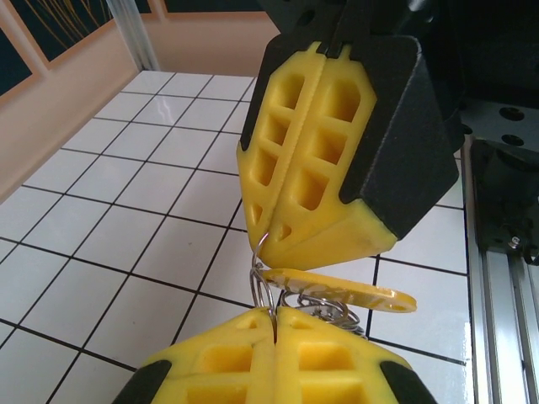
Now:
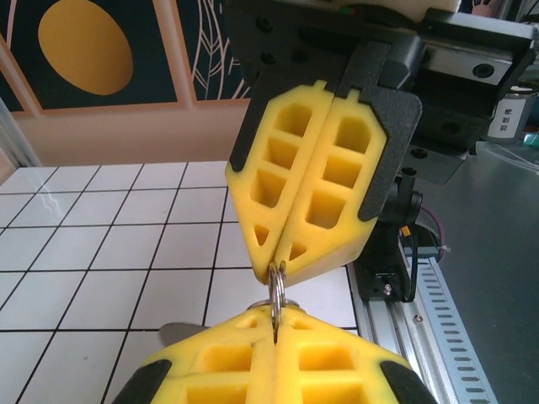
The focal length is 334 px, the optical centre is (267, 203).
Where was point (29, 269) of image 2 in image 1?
[146, 161]
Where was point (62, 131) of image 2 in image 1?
[182, 37]
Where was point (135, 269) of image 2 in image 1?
[238, 177]
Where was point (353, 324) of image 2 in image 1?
[465, 274]
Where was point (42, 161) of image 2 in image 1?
[160, 65]
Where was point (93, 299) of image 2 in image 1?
[198, 196]
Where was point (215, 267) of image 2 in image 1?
hidden
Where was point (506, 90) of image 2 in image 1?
moved
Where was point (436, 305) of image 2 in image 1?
out of view
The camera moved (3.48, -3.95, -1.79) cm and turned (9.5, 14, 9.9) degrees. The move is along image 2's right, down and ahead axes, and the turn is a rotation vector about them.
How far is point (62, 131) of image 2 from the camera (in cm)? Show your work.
In image 1: (182, 37)
Lens distortion: small
Without the rotation = (182, 37) rotated by (-9.5, -14, -9.9) degrees = (72, 112)
Disparity in y = 112 - 131 = -19 px
Pixels from centre = 112 - 203 = -91 px
Depth = (focal length * move down - pixels from centre * move ahead) / disparity = (334 * (-3.95) - (-91) * (-1.79)) / (-19) = (-1319.3 - 162.89) / (-19) = -1482.19 / (-19) = 78.0 cm
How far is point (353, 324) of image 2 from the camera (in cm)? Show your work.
In image 1: (465, 274)
Lens distortion: small
Without the rotation = (465, 274) rotated by (-9.5, -14, -9.9) degrees = (385, 296)
Disparity in x = 385 - 353 = 32 px
Pixels from centre = 385 - 267 = 118 px
Depth = (focal length * move right - pixels from centre * move ahead) / disparity = (334 * 3.48 - 118 * (-1.79)) / 32 = (1162.32 - (-211.22)) / 32 = 1373.54 / 32 = 42.9 cm
